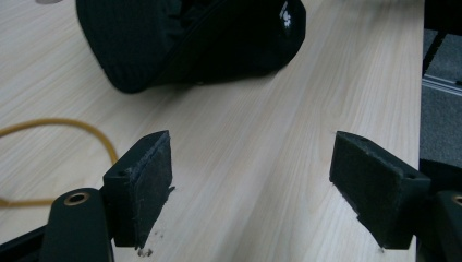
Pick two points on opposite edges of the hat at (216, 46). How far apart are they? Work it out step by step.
Physical span ≈ 19.9 cm
Edge pixels: (90, 46), (300, 46)
Apparent span = 300 − 90 = 210 px
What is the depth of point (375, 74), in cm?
25.1
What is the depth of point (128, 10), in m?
0.207
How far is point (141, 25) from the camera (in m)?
0.209
